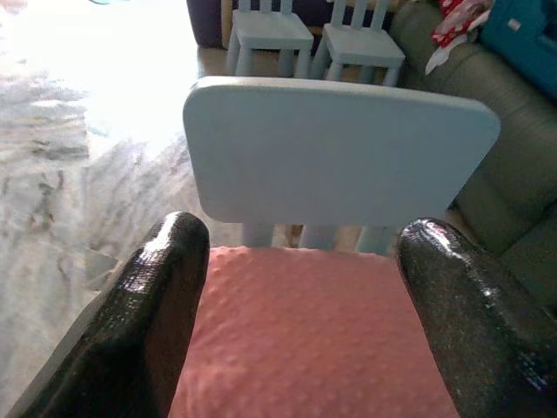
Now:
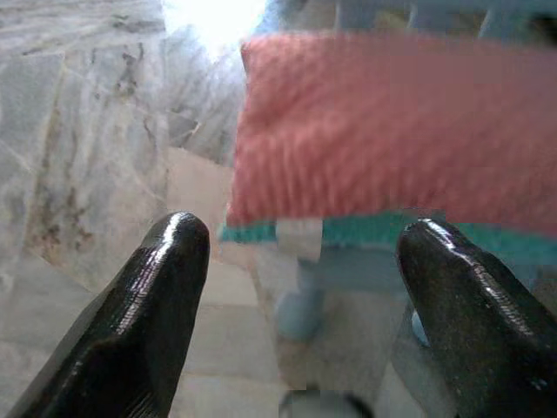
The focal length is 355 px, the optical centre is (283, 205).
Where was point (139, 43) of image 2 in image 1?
[59, 171]
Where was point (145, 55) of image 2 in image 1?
[65, 184]
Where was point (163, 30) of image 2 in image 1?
[86, 157]
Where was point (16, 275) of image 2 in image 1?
out of view
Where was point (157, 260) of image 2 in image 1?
on the gripper
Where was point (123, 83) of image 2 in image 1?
[37, 216]
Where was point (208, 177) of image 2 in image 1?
hidden
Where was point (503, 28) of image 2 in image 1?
[379, 235]
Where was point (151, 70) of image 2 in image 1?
[71, 200]
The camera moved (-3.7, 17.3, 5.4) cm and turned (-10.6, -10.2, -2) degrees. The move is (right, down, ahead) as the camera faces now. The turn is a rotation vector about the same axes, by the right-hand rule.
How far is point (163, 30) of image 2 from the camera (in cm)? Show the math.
Same point in image 1: (86, 157)
Lens distortion: small
Without the rotation = (86, 157) rotated by (10.6, 10.2, 2) degrees = (158, 88)
Shift in y = 88 - 30 = 58 px
Pixels from centre = 88 - 205 = -117 px
Depth = (focal length * move down - pixels from centre * move ahead) / shift = (355 * 17.3 - (-117) * 5.4) / 58 = (6141.5 - (-631.8)) / 58 = 6773.3 / 58 = 116.8 cm
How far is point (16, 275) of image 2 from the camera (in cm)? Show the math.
Same point in image 1: out of view, so can't triangulate
Depth: about 71.8 cm
